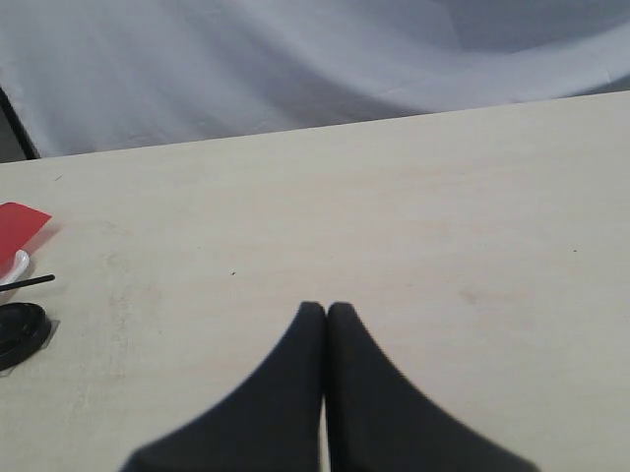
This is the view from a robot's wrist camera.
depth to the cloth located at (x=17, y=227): 52.7 cm.
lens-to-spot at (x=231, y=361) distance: 35.7 cm.
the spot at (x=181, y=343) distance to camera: 37.9 cm.
